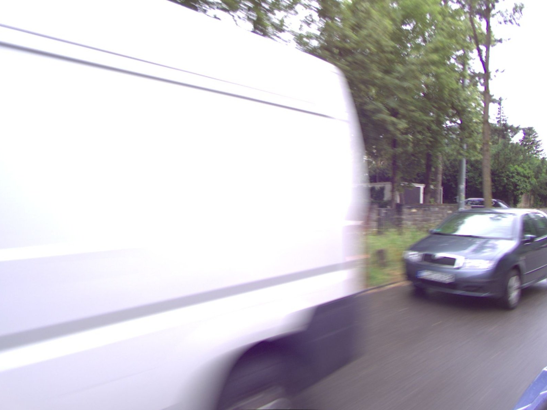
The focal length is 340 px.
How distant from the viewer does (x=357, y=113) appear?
2347mm

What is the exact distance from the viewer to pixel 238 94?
157 centimetres

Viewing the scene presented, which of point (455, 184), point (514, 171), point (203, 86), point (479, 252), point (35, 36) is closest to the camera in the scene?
point (35, 36)

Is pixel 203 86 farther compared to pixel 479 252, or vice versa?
pixel 479 252

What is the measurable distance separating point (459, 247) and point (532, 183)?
29.3 m

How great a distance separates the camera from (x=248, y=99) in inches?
63.4

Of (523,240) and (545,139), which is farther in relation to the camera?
(545,139)

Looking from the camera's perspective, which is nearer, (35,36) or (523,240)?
(35,36)

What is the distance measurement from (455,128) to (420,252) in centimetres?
1223

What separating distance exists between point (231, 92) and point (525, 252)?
5.67 meters

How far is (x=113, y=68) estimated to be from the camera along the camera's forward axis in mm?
1399

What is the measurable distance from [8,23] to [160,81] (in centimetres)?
51

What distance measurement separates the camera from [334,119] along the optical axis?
213 centimetres

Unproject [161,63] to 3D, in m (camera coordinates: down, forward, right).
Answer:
(-0.56, 1.41, -0.46)

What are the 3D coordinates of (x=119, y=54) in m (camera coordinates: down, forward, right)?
(-0.61, 1.43, -0.65)

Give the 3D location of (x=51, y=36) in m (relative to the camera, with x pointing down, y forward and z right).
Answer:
(-0.60, 1.26, -0.82)

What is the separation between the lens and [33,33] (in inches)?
47.9

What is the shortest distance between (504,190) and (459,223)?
22.9 metres

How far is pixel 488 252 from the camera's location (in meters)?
4.85

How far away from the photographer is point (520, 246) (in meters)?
5.11

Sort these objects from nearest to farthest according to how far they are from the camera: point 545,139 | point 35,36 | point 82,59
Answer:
point 35,36 → point 82,59 → point 545,139

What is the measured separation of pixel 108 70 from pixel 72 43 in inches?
6.2

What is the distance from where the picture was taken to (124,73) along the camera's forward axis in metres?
1.35
